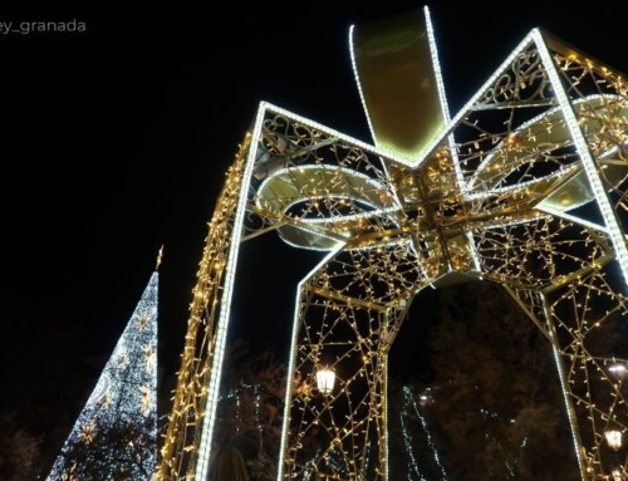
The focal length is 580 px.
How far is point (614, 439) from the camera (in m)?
8.180
